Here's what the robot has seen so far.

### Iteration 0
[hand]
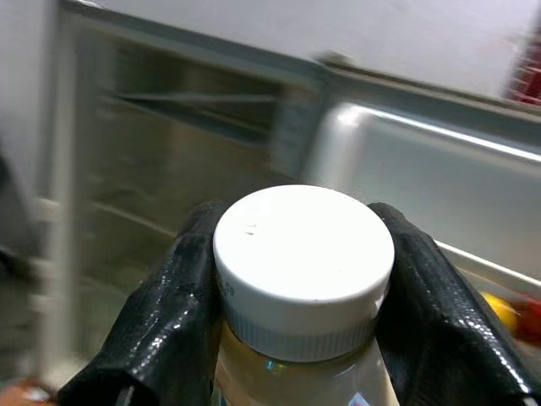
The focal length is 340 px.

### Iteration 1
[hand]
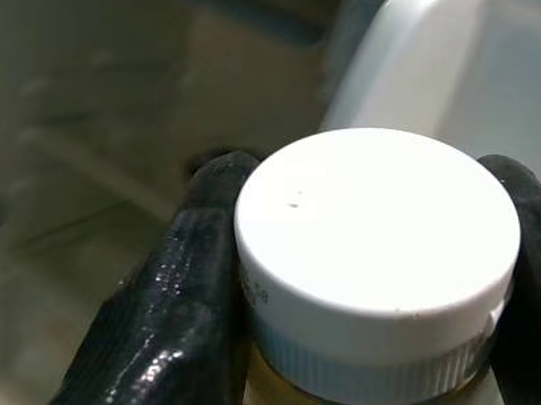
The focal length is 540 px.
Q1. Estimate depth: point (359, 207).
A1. approximately 2.8 in

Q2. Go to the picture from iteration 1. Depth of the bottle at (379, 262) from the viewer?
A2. approximately 2.5 in

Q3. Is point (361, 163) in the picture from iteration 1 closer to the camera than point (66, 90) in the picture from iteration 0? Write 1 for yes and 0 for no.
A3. 1

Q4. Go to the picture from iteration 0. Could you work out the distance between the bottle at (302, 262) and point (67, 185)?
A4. approximately 26.7 in

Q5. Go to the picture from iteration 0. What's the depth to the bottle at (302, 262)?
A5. approximately 2.6 in

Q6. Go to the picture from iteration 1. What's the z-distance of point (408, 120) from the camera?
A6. approximately 7.5 in

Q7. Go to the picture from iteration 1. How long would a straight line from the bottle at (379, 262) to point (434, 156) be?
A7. approximately 0.9 in

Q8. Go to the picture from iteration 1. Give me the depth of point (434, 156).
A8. approximately 3.0 in

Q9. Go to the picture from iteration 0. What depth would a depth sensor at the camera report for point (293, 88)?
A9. approximately 18.3 in

